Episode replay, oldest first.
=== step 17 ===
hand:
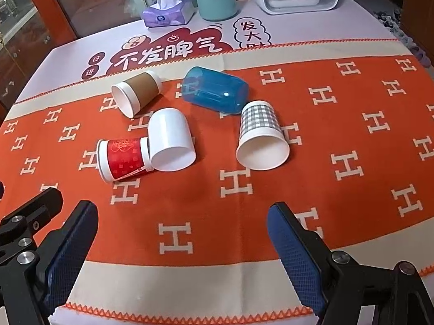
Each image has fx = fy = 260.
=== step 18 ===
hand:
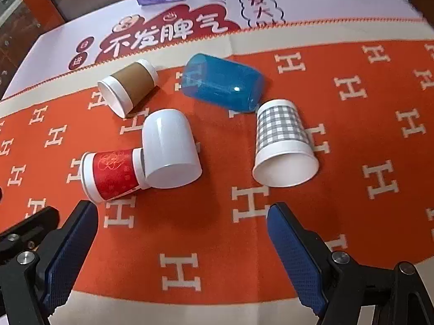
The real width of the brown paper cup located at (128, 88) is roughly 6 centimeters.
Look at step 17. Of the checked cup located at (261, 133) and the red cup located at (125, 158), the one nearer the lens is the checked cup.
